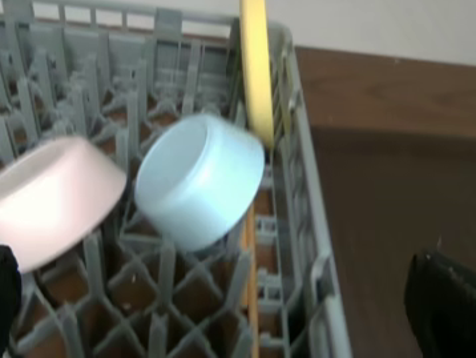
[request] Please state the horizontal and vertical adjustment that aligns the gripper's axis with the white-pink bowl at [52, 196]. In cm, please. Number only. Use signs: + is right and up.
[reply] (-10.6, -10.5)
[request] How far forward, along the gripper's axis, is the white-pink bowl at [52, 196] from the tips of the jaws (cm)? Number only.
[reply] 17.1
